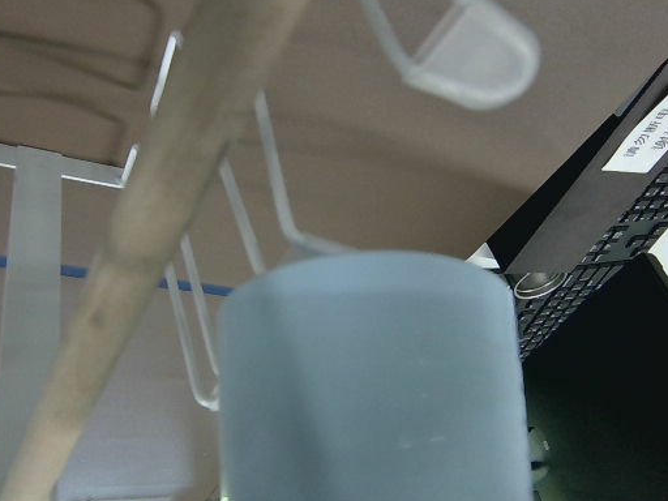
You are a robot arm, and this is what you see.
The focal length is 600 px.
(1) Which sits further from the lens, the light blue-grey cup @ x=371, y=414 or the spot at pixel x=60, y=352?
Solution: the spot at pixel x=60, y=352
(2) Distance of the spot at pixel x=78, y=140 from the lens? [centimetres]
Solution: 29.0 cm
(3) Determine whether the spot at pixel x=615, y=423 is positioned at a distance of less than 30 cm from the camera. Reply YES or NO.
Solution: NO
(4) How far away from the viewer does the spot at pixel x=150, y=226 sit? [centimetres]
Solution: 10.3 cm
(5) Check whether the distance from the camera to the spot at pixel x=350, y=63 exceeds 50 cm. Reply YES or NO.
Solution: NO
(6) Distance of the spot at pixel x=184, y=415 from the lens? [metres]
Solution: 0.539 m
